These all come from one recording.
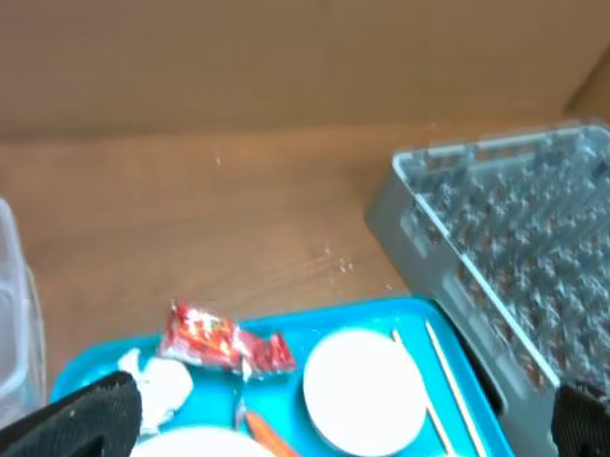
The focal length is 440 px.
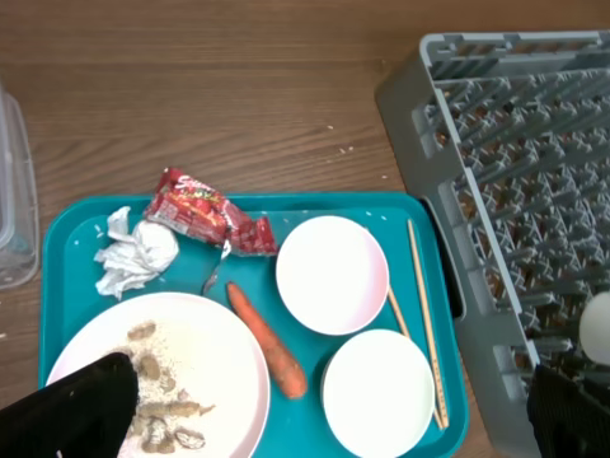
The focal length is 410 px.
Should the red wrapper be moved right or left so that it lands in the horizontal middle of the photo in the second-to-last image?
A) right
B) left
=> A)
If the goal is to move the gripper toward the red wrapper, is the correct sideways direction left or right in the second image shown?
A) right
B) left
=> B)
